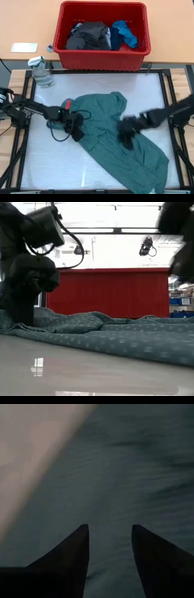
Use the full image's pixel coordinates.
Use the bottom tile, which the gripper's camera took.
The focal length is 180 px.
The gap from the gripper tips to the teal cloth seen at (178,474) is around 11 centimetres.
